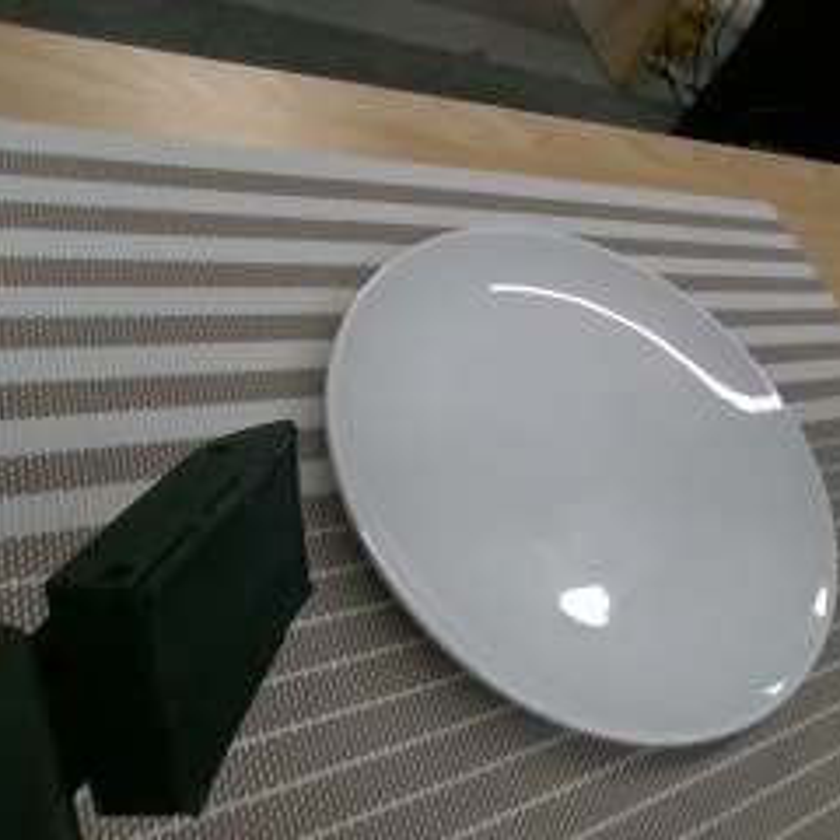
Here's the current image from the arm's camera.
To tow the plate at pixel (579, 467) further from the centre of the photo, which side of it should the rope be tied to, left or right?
right
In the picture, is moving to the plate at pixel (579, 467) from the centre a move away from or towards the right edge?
towards
